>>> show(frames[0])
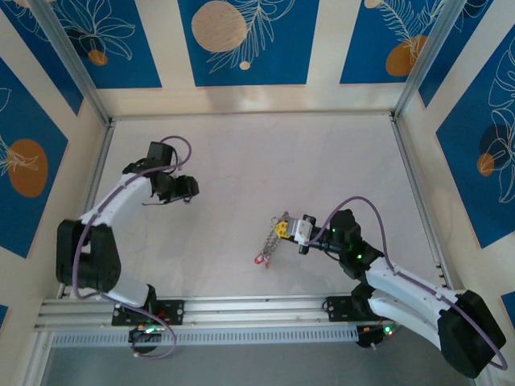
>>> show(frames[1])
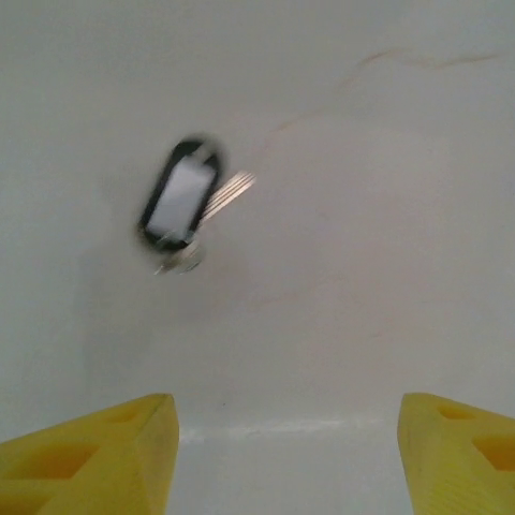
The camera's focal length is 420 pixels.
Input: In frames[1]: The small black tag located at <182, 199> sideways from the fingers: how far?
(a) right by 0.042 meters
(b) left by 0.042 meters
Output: (b) left by 0.042 meters
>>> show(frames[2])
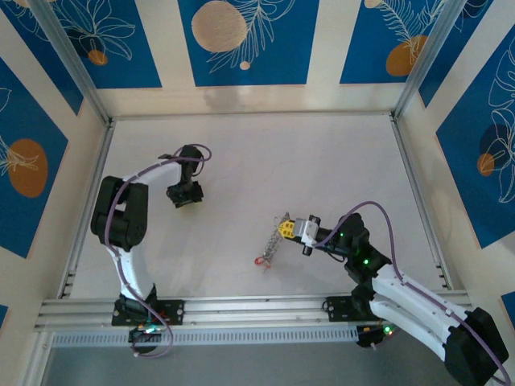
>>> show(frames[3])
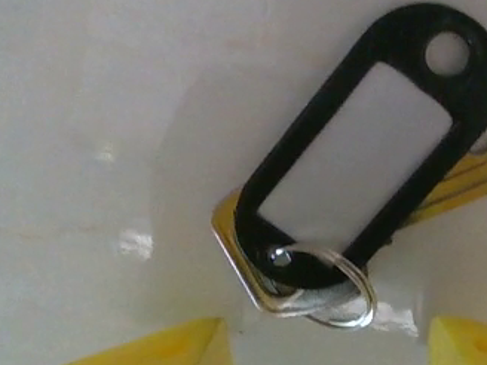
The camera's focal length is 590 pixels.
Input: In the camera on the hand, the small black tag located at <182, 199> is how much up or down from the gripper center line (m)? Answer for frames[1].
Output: Up by 0.019 meters
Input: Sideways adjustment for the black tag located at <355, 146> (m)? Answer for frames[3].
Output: Right by 0.004 meters
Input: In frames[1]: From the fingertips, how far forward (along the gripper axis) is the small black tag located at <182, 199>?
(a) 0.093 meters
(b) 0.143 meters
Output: (a) 0.093 meters
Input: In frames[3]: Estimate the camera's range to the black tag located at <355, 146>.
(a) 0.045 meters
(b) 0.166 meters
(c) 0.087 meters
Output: (c) 0.087 meters
